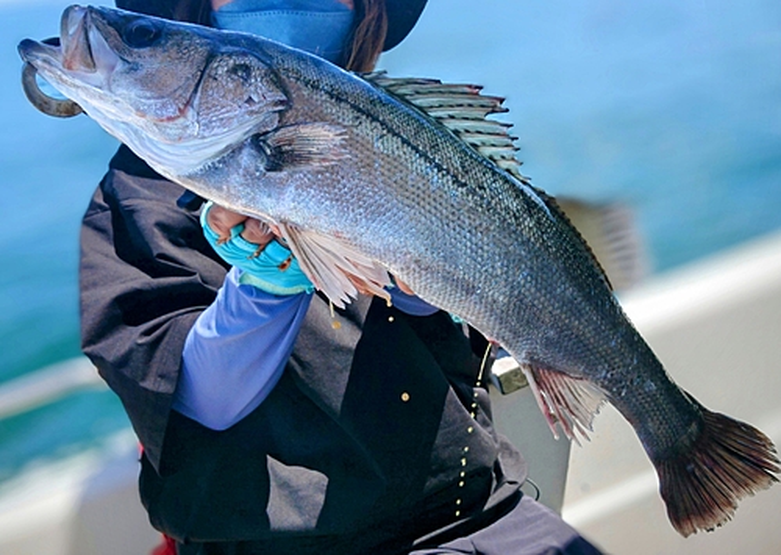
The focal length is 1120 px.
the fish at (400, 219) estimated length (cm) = 73.0
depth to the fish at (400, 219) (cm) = 96.6
